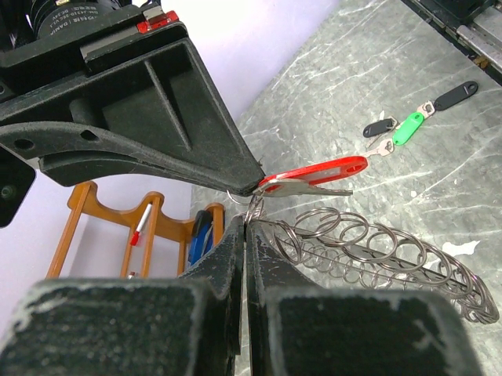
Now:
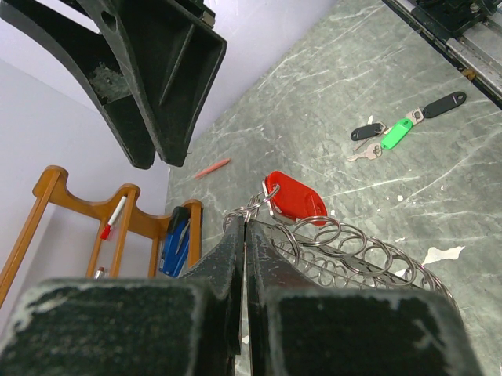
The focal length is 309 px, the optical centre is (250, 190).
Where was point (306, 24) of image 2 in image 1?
[316, 21]
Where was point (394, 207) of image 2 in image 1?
[408, 204]
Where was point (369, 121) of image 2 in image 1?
[381, 117]
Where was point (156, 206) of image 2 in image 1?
[181, 210]
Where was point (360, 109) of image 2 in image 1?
[371, 105]
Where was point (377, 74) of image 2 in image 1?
[387, 68]
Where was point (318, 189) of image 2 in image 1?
[332, 188]
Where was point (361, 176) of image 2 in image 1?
[374, 173]
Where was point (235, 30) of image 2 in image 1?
[246, 35]
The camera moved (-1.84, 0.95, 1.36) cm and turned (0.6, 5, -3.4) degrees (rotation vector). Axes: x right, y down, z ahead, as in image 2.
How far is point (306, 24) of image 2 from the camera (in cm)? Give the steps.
Match in image 1: (316, 21)
Lens distortion: small
Without the rotation = (316, 21) rotated by (-0.6, -5, 3.4) degrees = (298, 31)
Parallax in x = 298 - 306 = -8 px, too small to triangulate
Estimated depth: about 75.7 cm
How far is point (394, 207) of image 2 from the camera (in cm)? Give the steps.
Match in image 1: (408, 204)
Lens distortion: small
Without the rotation = (408, 204) rotated by (-0.6, -5, 3.4) degrees = (374, 215)
Parallax in x = 374 - 394 = -20 px
Pixels from centre = 374 - 250 = 124 px
Depth = (focal length * move right - pixels from centre * move ahead) / parallax = (309 * (-1.84) - 124 * 1.36) / (-20) = (-568.56 - 168.64) / (-20) = -737.2 / (-20) = 36.9 cm
